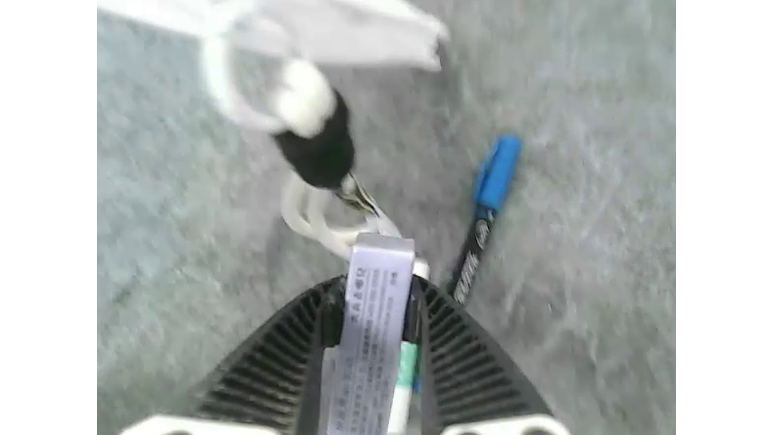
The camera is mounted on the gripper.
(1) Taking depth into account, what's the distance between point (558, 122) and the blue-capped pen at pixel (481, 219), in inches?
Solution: 2.9 inches.
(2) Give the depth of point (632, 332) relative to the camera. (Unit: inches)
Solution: 8.8 inches.
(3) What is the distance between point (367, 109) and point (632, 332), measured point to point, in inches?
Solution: 7.3 inches.
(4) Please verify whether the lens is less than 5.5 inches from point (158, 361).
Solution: No.
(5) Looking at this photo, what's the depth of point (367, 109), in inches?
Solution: 10.0 inches.
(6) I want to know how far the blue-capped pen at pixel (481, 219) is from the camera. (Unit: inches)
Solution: 9.1 inches.
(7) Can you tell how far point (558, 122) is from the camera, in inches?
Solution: 9.8 inches.
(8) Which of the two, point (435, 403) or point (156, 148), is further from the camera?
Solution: Point (156, 148).
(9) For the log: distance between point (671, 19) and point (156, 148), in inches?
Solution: 12.2 inches.
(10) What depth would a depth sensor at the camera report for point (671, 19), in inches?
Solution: 10.2 inches.
